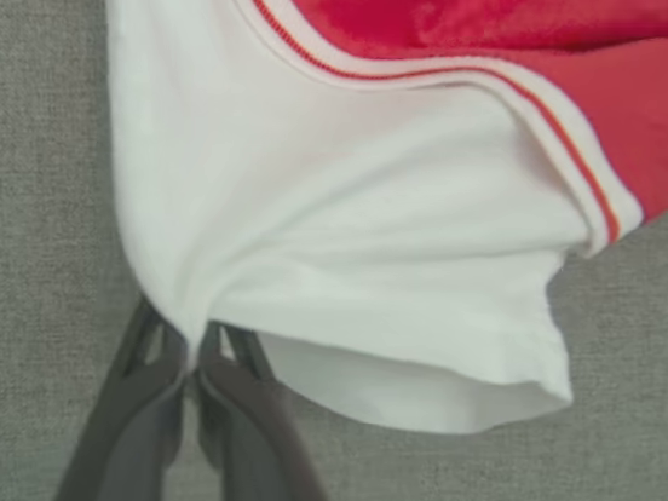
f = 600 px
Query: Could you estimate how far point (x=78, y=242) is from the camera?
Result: 14.2 cm
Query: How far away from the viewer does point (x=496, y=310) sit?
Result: 14.6 cm
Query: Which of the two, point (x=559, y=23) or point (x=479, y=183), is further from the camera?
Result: Point (x=559, y=23)
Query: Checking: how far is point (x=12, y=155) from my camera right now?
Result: 13.7 cm
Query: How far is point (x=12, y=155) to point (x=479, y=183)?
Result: 11.2 cm
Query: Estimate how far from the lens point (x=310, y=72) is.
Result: 14.3 cm
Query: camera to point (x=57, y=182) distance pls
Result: 14.1 cm
